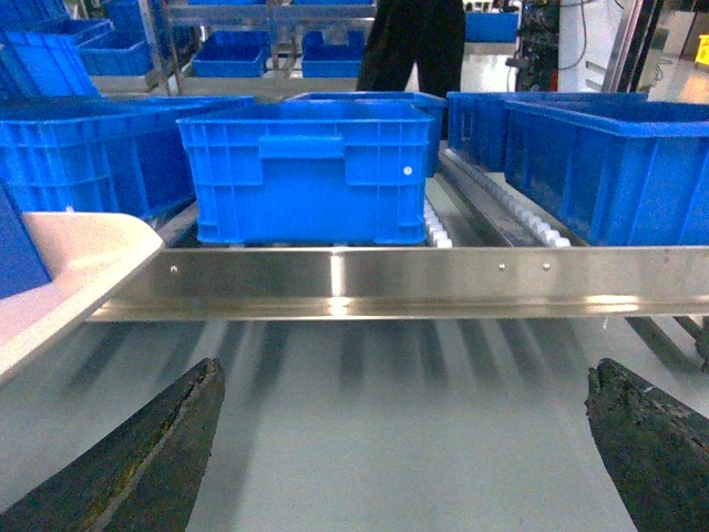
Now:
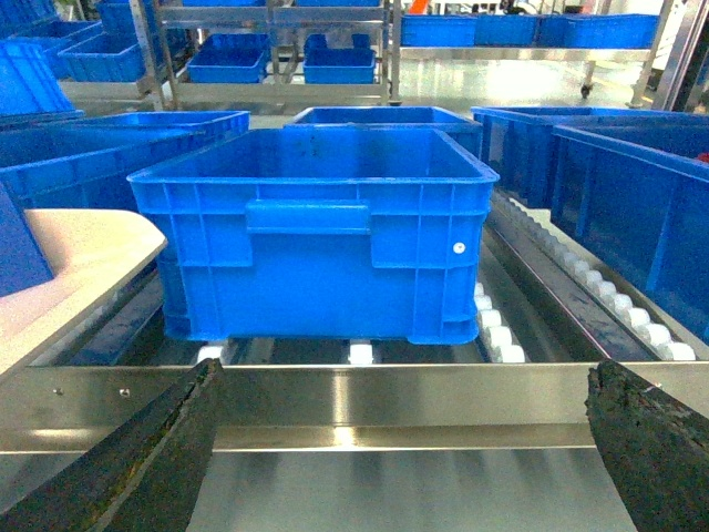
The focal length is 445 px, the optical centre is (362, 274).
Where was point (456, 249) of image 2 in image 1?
[406, 172]
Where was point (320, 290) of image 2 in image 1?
[311, 203]
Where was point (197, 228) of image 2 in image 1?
[224, 157]
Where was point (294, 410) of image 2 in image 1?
[292, 283]
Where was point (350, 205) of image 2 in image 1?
[330, 137]
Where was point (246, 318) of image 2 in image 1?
[258, 226]
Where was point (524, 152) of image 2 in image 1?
[485, 125]
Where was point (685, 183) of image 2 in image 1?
[580, 132]
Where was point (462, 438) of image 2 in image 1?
[411, 307]
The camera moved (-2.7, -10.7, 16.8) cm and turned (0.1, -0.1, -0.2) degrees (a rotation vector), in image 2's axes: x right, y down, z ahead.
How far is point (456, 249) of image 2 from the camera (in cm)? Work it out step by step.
Match in image 1: (406, 172)
Lens distortion: small
With the camera's turn undone = (406, 172) rotated by (-0.1, 0.1, 0.2) degrees = (407, 173)
Disparity in y = 173 - 249 = -76 px
Pixels from centre = 173 - 274 = -101 px
Depth = (focal length * move down - pixels from centre * move ahead) / disparity = (445 * (-10.7) - (-101) * 16.8) / (-76) = (-4761.5 - (-1696.8)) / (-76) = -3064.7 / (-76) = 40.3 cm
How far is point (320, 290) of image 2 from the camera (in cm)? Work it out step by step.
Match in image 1: (311, 203)
Lens distortion: small
With the camera's turn undone = (311, 203) rotated by (-0.1, 0.1, 0.2) degrees = (312, 204)
Disparity in y = 204 - 290 = -86 px
Pixels from centre = 204 - 274 = -70 px
Depth = (focal length * move down - pixels from centre * move ahead) / disparity = (445 * (-10.7) - (-70) * 16.8) / (-86) = (-4761.5 - (-1176)) / (-86) = -3585.5 / (-86) = 41.7 cm
